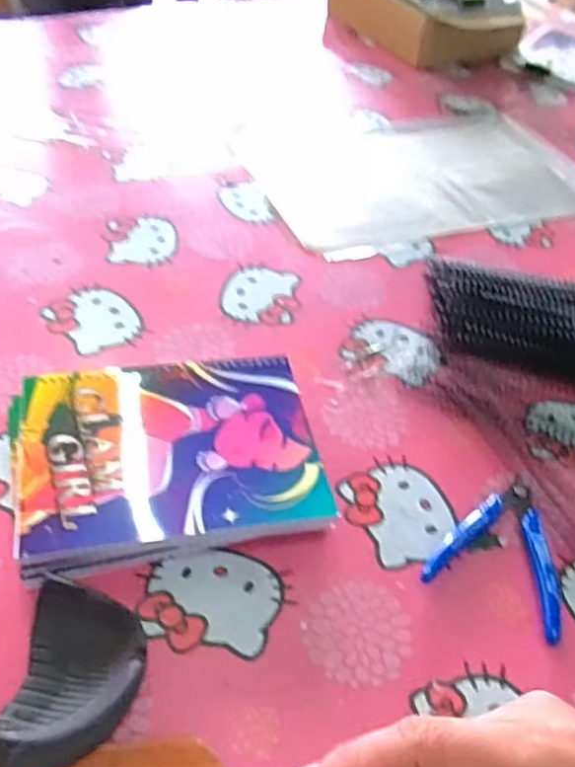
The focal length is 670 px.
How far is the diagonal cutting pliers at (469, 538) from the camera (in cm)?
44.8
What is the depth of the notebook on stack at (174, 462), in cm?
45.5
